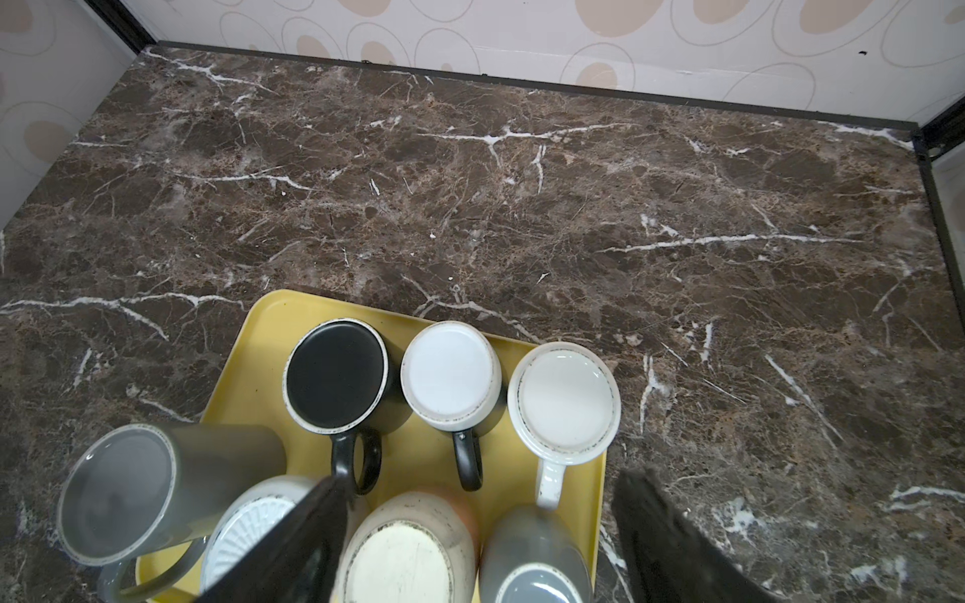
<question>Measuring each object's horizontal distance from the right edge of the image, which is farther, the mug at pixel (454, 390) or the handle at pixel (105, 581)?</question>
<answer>the handle</answer>
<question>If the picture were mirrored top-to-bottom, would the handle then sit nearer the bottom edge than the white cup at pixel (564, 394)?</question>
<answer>no</answer>
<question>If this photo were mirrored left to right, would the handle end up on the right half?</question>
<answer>yes</answer>
